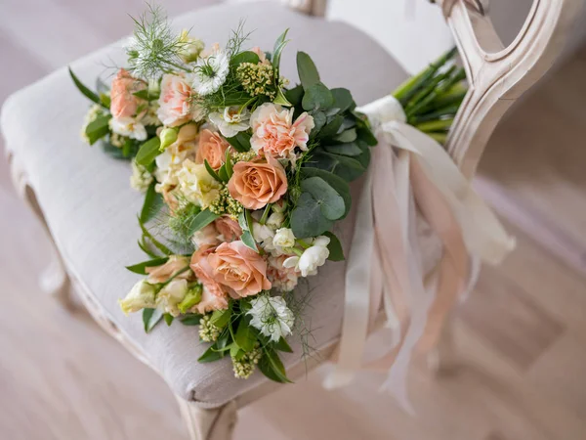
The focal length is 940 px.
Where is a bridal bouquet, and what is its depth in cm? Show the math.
Location: (231, 182)
Opposite edges: (217, 44), (249, 375)
Size in the image = sqrt((249 - 217)^2 + (375 - 44)^2) = 333 px
True size ≈ 33.0 cm
Distance from the camera = focal length * true size / size in the image = 940 * 33.0 / 333 = 93.2 cm
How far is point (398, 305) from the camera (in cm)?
105.8
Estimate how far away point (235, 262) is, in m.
0.90
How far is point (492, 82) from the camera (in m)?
0.95
